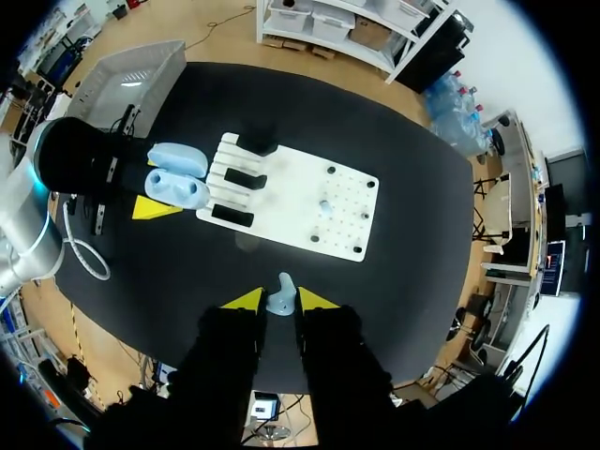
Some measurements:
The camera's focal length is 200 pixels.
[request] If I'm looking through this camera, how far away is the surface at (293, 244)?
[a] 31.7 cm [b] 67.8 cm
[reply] a
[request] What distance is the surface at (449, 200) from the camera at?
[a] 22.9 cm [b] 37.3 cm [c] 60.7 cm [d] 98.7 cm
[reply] b
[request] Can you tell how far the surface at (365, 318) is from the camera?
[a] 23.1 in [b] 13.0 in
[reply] b
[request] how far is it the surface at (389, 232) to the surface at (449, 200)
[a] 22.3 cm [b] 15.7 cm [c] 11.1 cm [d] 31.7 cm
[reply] a
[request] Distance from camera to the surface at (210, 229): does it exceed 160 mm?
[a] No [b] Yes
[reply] b
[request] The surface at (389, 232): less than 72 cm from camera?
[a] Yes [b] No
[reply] a
